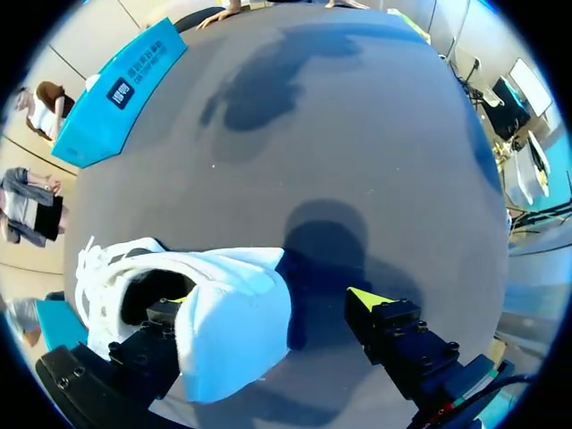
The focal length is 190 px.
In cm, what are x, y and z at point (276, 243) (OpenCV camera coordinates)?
(-0.7, 2.2, 16.4)

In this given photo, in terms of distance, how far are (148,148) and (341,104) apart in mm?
281

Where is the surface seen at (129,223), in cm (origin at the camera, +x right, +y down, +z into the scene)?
(-21.8, 0.7, 19.9)

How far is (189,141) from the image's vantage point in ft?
0.680

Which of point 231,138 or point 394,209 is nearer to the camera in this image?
point 394,209

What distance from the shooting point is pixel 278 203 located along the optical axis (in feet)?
0.562

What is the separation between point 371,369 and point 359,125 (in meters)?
0.252

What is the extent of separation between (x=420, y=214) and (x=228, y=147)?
0.696 ft

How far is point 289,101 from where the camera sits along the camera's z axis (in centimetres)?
19.6

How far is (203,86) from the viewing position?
9.21 inches

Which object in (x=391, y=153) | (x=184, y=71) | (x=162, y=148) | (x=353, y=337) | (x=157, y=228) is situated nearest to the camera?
(x=353, y=337)

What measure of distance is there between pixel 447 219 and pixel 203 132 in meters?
0.299

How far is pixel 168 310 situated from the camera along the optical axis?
0.207 feet

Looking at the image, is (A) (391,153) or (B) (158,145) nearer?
(A) (391,153)

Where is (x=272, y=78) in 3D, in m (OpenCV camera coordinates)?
(-0.017, -0.197, 0.211)

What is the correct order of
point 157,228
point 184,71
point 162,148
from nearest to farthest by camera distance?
point 157,228
point 162,148
point 184,71

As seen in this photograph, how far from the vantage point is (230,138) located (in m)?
0.196

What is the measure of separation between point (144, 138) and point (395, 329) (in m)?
0.379

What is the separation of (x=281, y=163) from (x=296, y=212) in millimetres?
52

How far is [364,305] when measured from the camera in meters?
0.086

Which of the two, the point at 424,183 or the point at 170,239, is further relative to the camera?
the point at 170,239

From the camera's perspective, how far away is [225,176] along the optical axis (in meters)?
0.186

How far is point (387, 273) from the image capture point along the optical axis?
143mm
